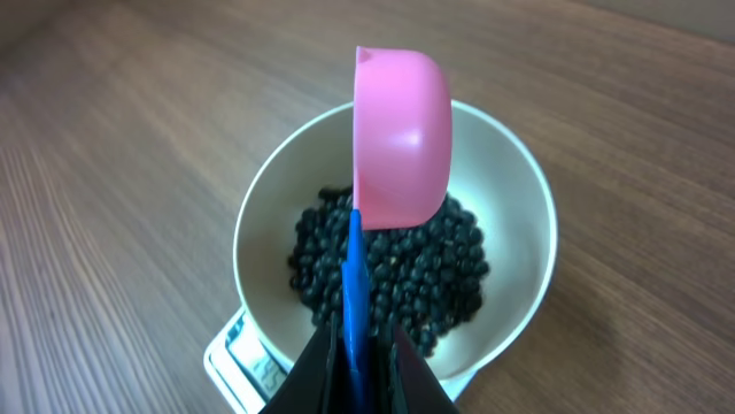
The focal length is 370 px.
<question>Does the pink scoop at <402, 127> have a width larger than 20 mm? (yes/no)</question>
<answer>Yes.</answer>
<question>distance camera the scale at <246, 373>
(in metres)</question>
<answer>0.259</answer>
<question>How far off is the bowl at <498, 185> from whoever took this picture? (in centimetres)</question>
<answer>22.0</answer>
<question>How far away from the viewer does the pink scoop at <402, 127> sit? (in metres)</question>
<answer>0.127</answer>
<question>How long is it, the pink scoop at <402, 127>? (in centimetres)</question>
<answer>6.7</answer>
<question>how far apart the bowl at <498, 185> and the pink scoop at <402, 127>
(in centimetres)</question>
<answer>11.5</answer>
